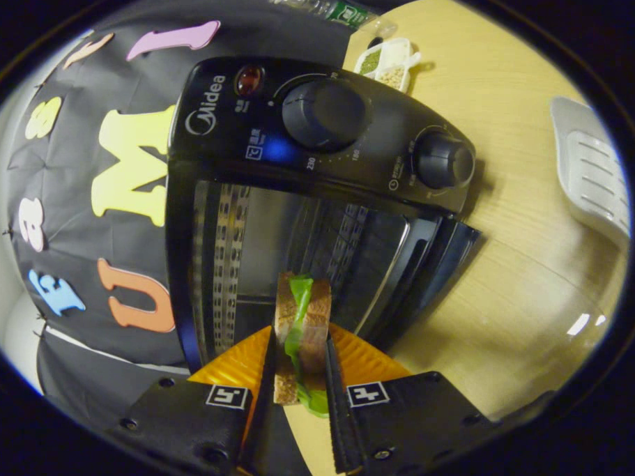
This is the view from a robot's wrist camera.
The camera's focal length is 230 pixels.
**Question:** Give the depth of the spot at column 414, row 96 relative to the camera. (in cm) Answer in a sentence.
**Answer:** The distance between the lens and the spot at column 414, row 96 is 18.1 cm.

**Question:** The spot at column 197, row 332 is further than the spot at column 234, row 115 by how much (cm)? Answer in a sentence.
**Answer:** From the camera, the spot at column 197, row 332 is more distant than the spot at column 234, row 115 by 5.6 cm.

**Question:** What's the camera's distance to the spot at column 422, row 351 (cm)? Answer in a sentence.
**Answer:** The spot at column 422, row 351 lies at roughly 16.3 cm from the camera.

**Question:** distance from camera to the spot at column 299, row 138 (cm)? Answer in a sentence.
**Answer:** Looking through the camera, the spot at column 299, row 138 is about 7.6 cm away.

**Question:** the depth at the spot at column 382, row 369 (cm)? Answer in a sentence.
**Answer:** Measured from the camera, the spot at column 382, row 369 is 7.9 cm away.

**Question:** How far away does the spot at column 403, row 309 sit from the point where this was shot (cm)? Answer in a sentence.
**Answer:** Seen from the camera, the spot at column 403, row 309 lies at a depth of 17.1 cm.

